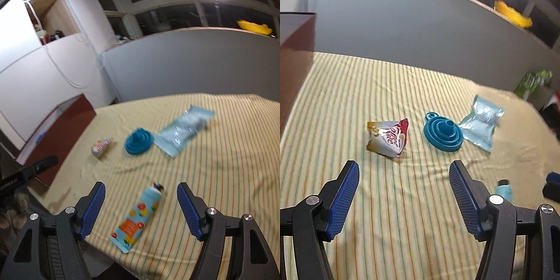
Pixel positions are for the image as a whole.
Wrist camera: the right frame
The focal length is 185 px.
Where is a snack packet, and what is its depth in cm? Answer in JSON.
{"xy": [388, 136], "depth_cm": 22.2}
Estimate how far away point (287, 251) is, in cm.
10.9
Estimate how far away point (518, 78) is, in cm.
88.4
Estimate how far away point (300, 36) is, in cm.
20.5
